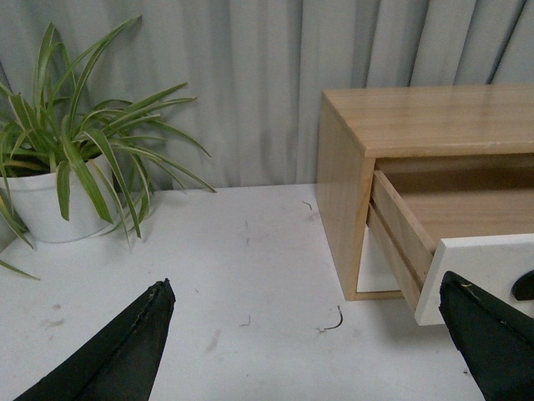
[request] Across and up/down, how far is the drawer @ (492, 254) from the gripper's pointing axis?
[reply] Right by 0.14 m; down by 0.06 m.
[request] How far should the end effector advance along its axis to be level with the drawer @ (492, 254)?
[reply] 0.09 m.
